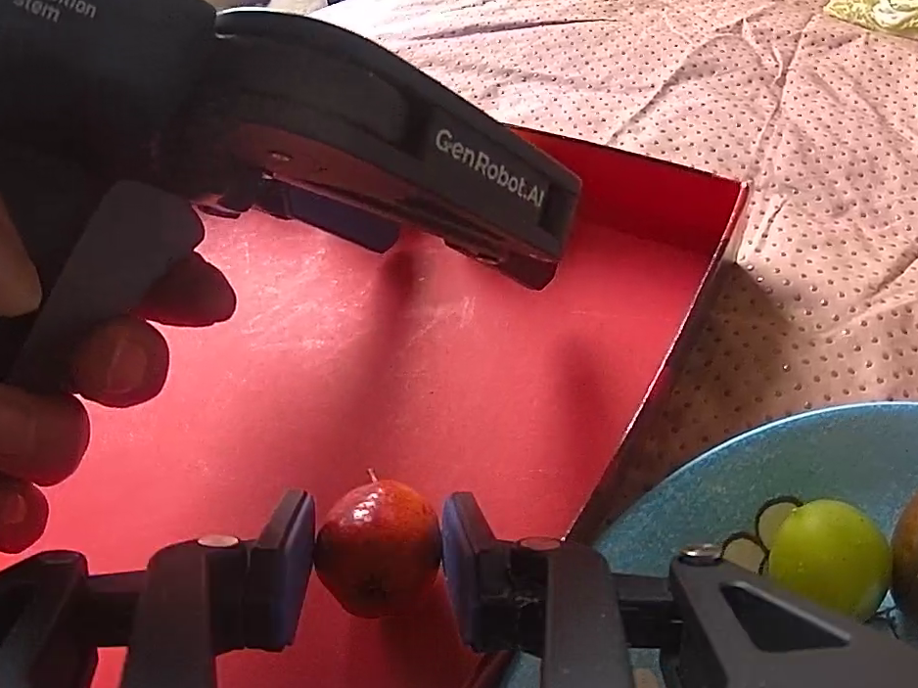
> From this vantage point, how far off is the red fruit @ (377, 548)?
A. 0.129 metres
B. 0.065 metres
A.
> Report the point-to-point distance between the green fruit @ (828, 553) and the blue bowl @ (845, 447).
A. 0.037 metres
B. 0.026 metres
A.
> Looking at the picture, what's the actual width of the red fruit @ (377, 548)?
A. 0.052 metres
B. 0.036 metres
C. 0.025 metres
C.
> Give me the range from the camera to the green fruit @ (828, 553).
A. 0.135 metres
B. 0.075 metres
A.
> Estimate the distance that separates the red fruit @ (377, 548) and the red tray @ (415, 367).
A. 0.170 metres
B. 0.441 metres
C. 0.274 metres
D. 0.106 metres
D.
